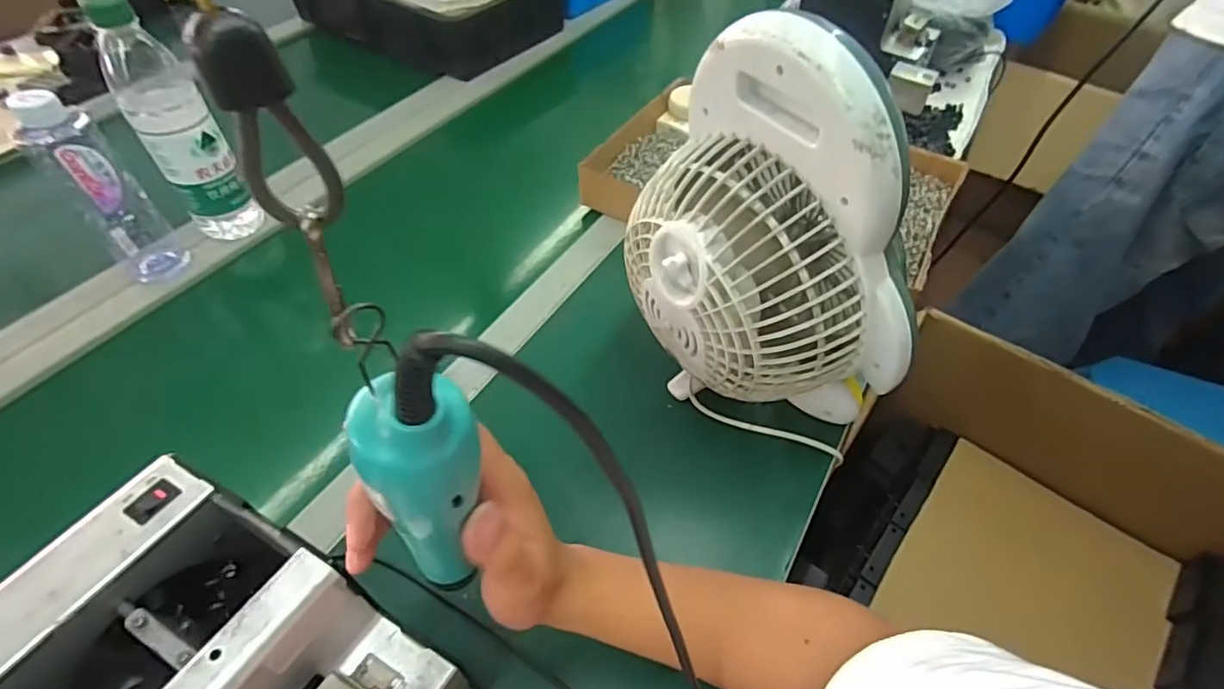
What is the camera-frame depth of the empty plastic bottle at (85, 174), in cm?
54.3
